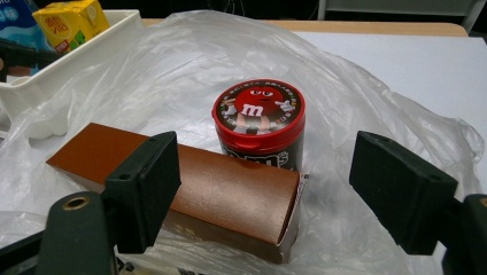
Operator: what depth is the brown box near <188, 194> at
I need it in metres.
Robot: 0.15
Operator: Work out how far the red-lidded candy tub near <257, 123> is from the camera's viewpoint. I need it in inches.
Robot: 6
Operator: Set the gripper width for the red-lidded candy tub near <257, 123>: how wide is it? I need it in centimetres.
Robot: 6
